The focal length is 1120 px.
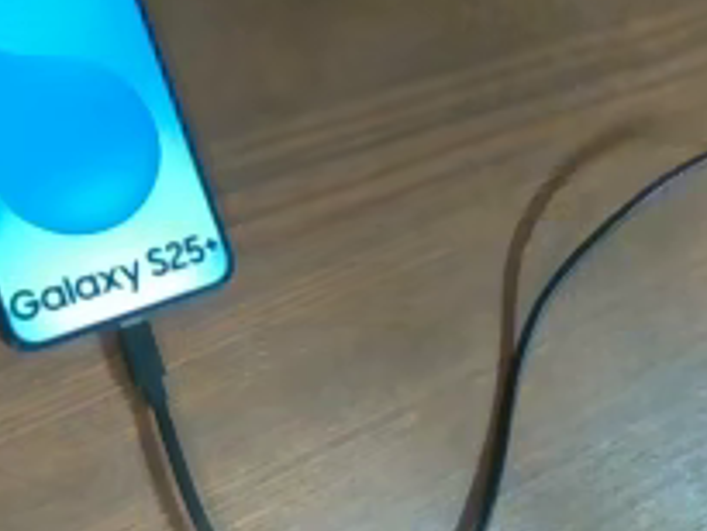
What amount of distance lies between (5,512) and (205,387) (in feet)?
0.238

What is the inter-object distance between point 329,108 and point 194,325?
93 mm

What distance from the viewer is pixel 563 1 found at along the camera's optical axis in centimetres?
45.1

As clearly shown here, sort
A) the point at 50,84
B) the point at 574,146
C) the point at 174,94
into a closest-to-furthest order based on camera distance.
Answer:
the point at 50,84
the point at 174,94
the point at 574,146

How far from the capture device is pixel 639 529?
1.377 ft

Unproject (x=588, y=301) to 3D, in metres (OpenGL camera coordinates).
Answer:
(0.086, -0.014, -0.428)

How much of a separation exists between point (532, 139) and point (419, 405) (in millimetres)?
114

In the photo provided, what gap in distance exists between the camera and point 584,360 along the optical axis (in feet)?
1.387

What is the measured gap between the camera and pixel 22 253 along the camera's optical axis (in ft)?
1.067

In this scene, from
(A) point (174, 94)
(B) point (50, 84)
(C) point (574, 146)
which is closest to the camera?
(B) point (50, 84)

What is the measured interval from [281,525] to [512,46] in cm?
20.2

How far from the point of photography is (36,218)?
329 mm

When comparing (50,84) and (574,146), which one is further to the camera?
(574,146)

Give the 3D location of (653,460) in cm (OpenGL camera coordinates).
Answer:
(11.1, -7.3, -42.9)

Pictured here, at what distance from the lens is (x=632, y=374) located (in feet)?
1.416

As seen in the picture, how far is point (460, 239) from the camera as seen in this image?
407 mm

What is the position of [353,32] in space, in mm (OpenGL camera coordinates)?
(-1, 83, -403)

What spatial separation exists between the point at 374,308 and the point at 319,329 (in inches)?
0.88

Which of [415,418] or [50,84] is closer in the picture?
[50,84]

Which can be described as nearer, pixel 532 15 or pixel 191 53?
pixel 191 53

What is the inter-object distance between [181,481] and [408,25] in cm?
18.5

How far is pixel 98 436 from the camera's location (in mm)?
332

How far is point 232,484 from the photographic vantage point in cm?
34.9
